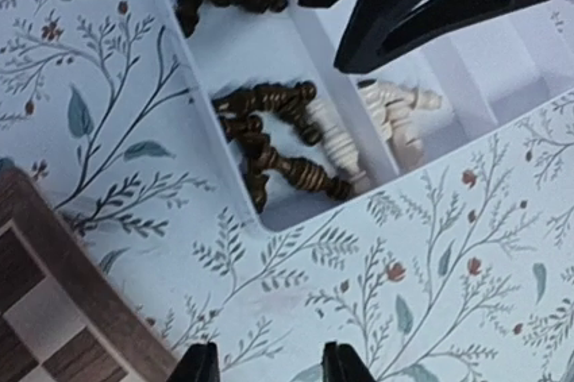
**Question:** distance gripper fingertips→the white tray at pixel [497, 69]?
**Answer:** Approx. 29 centimeters.

